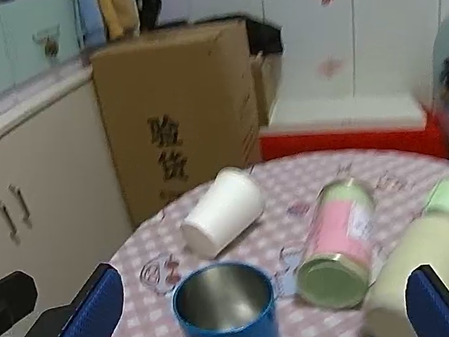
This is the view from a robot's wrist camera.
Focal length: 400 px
The breadth of the pink canister is about 6.2 centimeters.
A ruler laid along the white paper cup would read about 10.9 centimeters.
The camera sees the white paper cup at a depth of 45.4 centimeters.
Width-wise, the white paper cup comes in at 6.1 centimeters.
